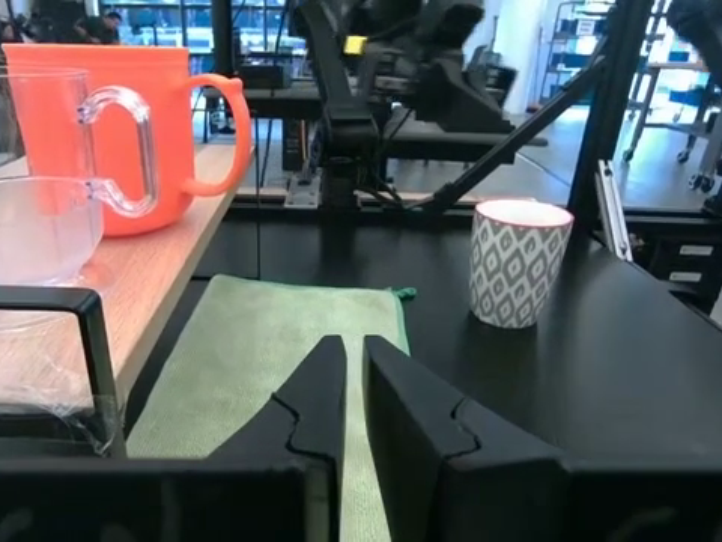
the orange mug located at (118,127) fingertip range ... 0.164 m
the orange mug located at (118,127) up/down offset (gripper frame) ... up: 0.044 m
